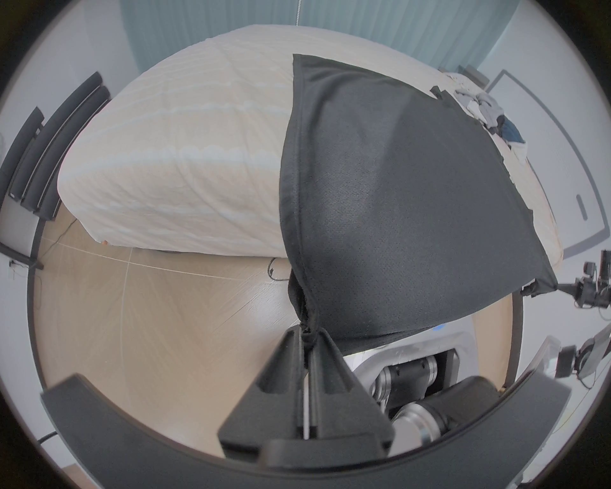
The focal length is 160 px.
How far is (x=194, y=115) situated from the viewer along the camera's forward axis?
14.1cm

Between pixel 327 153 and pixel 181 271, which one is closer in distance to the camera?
pixel 327 153

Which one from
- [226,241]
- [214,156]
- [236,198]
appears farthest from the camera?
[226,241]

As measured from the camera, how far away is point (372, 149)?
0.455 ft

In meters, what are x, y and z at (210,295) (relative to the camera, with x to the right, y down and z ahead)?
(-0.299, 0.161, 0.465)

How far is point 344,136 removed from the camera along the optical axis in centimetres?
13.8

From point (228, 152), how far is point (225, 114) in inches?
2.46

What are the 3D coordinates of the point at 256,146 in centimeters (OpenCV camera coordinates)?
(-4.6, -9.3, 14.0)

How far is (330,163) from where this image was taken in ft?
0.446

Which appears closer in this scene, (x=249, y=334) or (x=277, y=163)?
(x=277, y=163)

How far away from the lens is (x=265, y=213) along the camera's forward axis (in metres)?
0.182

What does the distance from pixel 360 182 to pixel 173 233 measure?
0.282 meters

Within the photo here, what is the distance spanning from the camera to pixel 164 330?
0.406m

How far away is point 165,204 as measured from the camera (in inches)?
6.52

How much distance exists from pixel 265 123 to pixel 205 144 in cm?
6.5

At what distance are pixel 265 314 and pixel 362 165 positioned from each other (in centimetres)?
47.4

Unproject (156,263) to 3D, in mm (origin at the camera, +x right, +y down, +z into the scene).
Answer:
(-535, 69, 465)

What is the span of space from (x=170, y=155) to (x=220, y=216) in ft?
0.297

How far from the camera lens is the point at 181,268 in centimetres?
47.5

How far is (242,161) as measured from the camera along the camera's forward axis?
5.49 inches

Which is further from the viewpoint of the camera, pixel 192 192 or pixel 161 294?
pixel 161 294

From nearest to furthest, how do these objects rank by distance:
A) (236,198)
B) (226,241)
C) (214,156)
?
(214,156), (236,198), (226,241)

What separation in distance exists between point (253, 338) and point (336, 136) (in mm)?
530
